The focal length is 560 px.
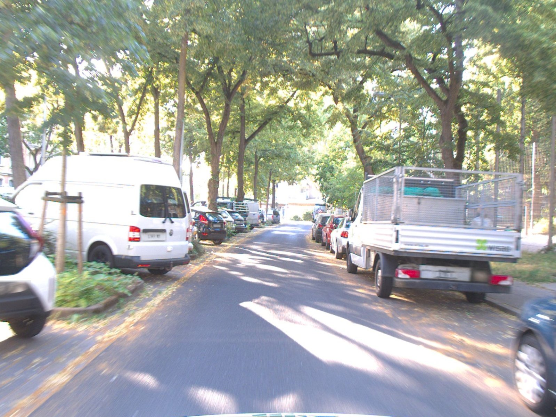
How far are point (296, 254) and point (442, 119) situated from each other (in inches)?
266

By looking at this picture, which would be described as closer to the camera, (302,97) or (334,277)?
(334,277)

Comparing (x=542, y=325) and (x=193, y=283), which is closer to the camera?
(x=542, y=325)

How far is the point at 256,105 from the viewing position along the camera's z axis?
41.6 m

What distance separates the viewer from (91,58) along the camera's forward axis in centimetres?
925

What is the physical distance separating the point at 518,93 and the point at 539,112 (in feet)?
4.57

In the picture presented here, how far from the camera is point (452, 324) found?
811 cm

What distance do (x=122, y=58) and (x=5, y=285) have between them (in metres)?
5.02

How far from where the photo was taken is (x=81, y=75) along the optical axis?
9.67 m

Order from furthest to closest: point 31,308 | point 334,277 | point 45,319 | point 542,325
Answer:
point 334,277 > point 45,319 > point 31,308 > point 542,325

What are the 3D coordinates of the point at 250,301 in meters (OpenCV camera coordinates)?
(-0.47, 1.50, 9.47)

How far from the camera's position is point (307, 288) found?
11147 mm

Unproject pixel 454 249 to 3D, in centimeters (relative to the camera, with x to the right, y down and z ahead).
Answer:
(289, 64, 924)

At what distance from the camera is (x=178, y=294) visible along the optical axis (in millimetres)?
9842

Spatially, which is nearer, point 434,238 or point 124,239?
point 434,238

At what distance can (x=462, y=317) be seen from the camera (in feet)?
29.3

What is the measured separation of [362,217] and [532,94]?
676 cm

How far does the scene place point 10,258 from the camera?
5512mm

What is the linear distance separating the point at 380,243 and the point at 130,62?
216 inches

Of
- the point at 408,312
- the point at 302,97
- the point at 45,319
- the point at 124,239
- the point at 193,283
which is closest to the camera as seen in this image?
the point at 45,319

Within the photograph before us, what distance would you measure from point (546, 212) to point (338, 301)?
12.1 m

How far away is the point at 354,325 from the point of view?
25.2ft

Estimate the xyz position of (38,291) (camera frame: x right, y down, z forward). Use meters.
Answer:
(-2.51, 0.82, 5.83)
